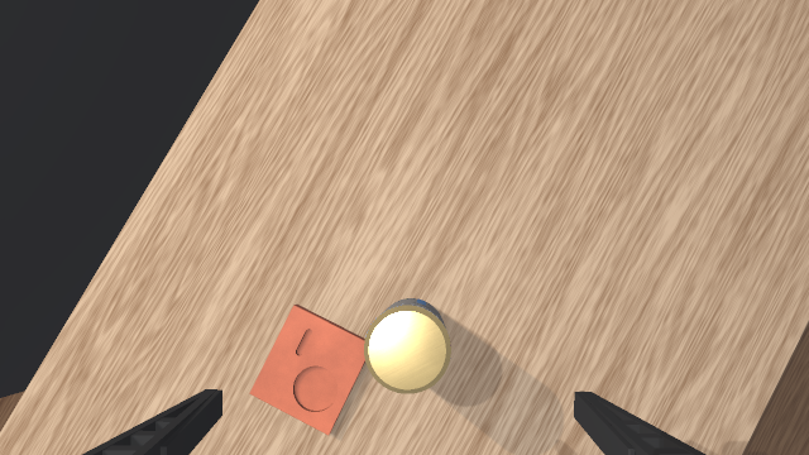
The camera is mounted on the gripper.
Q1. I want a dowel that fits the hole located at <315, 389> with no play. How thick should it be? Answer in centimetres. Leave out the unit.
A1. 4

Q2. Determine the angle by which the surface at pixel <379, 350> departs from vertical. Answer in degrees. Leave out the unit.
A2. 90

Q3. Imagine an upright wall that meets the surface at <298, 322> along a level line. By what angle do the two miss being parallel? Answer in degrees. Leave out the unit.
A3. 89

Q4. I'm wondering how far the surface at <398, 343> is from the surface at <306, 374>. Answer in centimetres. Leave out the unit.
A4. 16

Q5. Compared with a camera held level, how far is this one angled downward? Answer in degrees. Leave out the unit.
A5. 84

